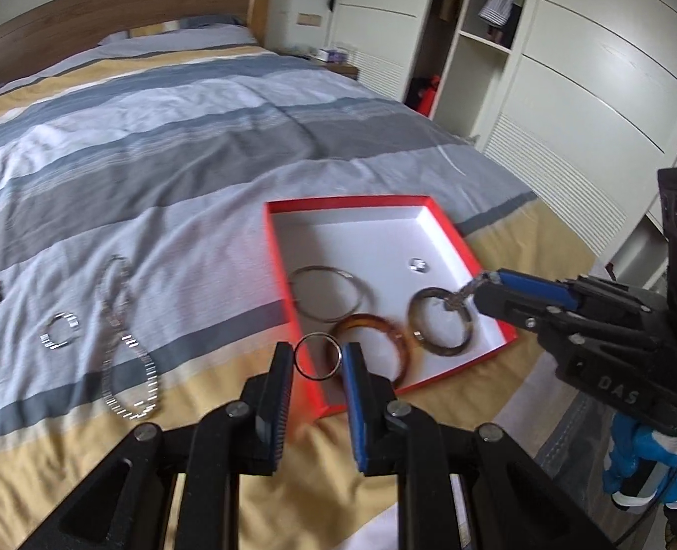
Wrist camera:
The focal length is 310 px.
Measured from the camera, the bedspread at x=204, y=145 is 16 inches away.
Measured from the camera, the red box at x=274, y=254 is 10 inches away.
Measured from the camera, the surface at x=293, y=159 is 16 inches away.
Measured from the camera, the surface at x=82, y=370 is 7 inches away.
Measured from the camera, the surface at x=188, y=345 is 9 inches away.
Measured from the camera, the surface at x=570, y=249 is 17 inches away.
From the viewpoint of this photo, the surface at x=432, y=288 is 12 inches away.
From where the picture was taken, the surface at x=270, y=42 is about 58 inches away.
